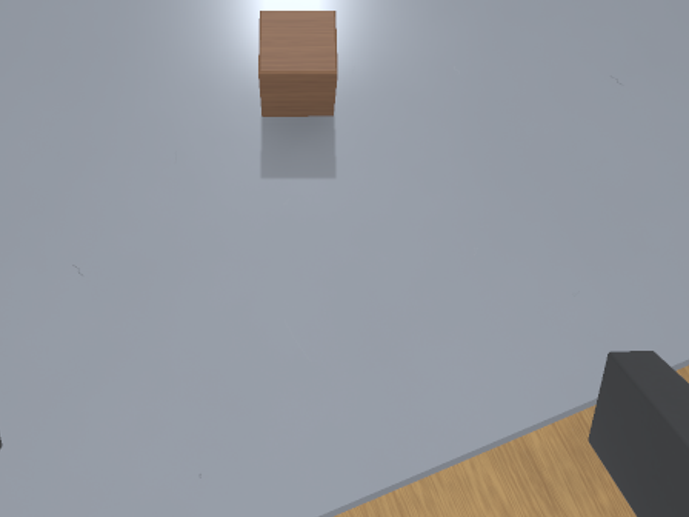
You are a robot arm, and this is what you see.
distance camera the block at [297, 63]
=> Around 25.3 cm
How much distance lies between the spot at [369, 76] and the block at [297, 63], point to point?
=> Around 4.8 cm
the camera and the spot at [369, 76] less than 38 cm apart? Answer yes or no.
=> Yes
